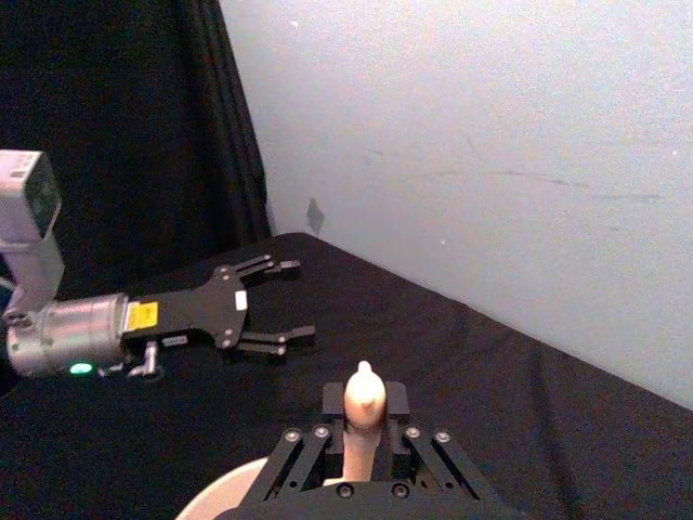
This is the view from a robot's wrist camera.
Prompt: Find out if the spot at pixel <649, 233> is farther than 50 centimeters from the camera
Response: No.

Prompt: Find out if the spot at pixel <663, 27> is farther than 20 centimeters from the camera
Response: Yes.

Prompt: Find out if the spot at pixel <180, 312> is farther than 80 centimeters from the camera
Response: No.

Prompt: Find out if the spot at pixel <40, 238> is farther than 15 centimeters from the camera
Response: Yes.

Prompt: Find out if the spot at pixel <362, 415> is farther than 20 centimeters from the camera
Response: No.

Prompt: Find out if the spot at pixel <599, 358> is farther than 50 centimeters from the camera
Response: No.

